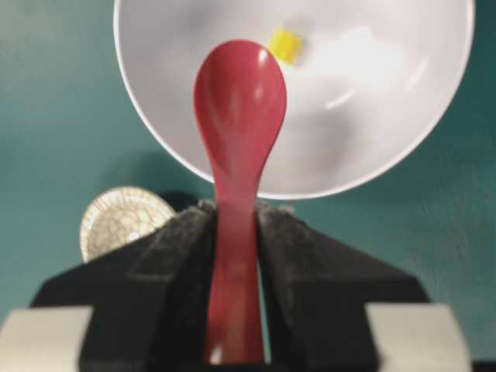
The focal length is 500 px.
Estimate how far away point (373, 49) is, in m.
0.26
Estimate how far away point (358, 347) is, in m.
0.07
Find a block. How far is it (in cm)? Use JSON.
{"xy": [284, 46], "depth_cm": 25.9}
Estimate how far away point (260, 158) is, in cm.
16.9
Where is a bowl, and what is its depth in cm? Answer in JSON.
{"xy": [387, 132], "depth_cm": 23.2}
